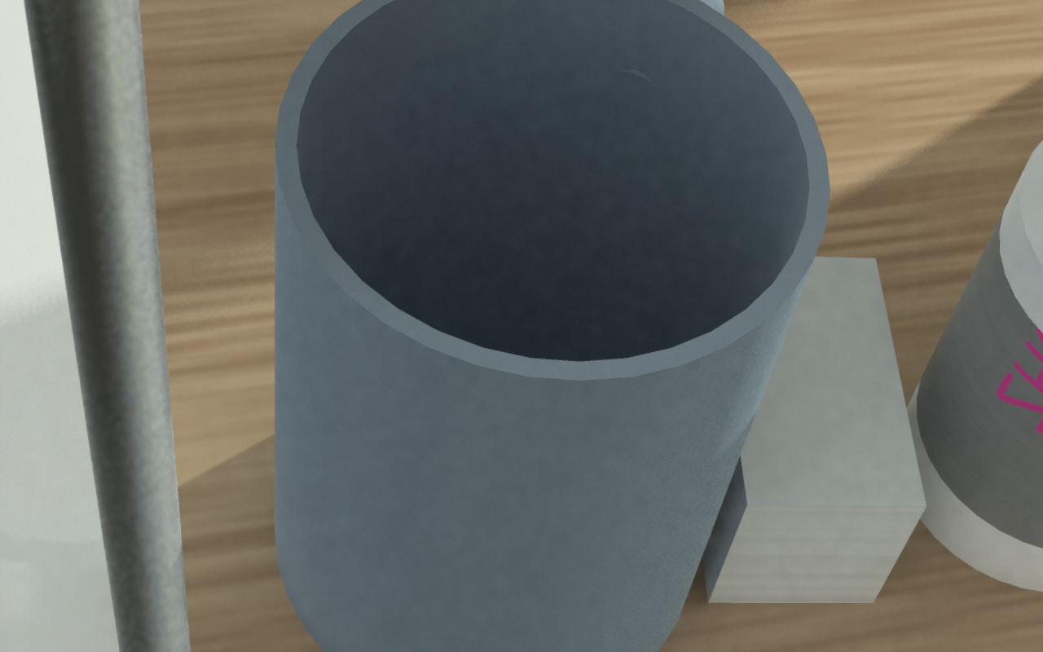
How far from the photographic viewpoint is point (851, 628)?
1.150 feet

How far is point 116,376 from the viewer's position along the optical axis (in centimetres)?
19.4

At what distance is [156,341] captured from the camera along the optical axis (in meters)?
0.193

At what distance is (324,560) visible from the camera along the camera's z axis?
31.0 centimetres

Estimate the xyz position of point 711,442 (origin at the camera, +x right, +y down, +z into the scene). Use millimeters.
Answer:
(28, 17, 275)

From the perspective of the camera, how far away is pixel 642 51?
29.8 centimetres

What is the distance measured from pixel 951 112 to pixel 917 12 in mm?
32

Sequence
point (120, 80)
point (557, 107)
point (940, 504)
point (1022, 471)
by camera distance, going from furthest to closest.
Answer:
point (940, 504)
point (1022, 471)
point (557, 107)
point (120, 80)

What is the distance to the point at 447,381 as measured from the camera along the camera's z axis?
0.818 ft

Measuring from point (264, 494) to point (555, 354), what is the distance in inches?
2.46

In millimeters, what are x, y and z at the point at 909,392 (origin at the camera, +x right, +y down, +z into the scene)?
(79, 14, 384)

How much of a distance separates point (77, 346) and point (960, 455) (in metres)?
0.199

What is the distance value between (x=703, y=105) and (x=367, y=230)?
6.4 centimetres

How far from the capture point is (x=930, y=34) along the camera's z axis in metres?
0.447

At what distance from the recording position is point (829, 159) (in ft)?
1.377

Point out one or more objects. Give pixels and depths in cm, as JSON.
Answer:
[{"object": "mug", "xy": [533, 248], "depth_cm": 34.4}]

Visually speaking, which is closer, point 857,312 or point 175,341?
point 857,312

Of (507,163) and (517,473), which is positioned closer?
(517,473)
